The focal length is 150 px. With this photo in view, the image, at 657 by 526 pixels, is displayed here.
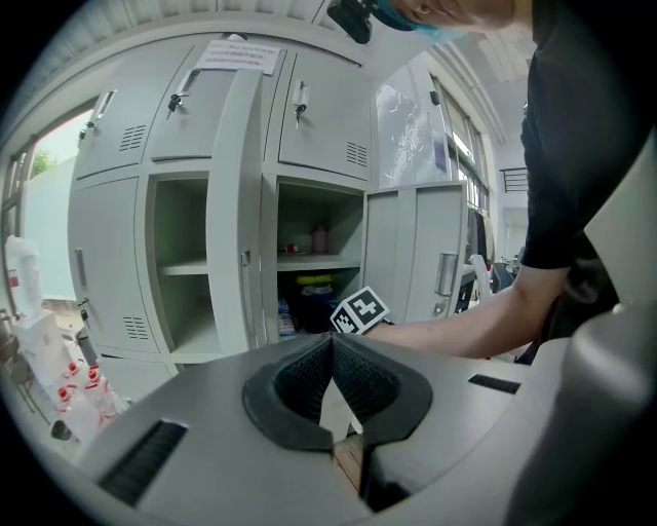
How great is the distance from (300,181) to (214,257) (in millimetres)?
322

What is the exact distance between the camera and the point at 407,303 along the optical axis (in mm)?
337

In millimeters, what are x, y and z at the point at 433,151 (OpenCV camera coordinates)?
(988, -1061, 1136)

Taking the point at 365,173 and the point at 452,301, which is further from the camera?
the point at 365,173

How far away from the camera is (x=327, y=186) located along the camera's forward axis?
37.7cm

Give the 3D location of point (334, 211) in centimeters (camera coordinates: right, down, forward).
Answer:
(1.7, -22.9, 67.4)

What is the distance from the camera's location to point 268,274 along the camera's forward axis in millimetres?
337

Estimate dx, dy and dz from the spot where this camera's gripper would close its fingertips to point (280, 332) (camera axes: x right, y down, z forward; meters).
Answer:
(-0.152, 0.151, 0.309)

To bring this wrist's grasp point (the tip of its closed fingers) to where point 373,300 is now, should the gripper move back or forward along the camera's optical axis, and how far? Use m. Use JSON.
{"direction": "forward", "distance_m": 0.171}

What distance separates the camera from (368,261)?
444mm

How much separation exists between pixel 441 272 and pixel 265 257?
0.371 m

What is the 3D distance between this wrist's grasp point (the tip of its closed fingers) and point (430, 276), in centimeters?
27.2

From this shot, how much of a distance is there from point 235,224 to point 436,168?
1.765m

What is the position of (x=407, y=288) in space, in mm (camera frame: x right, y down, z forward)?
(177, 60, 335)

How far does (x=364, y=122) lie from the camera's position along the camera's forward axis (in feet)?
1.226

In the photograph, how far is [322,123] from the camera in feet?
1.056

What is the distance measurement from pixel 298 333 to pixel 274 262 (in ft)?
0.795

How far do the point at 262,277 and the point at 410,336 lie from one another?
0.315 meters

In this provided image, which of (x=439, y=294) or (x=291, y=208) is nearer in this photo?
(x=439, y=294)

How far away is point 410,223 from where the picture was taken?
0.319 metres

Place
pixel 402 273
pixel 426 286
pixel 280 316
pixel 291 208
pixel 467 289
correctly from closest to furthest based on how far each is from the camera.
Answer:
pixel 426 286
pixel 402 273
pixel 280 316
pixel 291 208
pixel 467 289

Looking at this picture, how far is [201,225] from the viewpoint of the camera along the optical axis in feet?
1.700

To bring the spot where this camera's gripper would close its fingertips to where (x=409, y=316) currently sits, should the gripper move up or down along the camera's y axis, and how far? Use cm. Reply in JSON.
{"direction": "down", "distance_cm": 7.6}

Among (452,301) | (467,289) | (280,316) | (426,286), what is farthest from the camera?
(467,289)

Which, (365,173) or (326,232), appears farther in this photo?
(326,232)

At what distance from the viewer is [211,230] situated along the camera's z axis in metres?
0.081

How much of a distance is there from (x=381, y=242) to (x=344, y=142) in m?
0.293
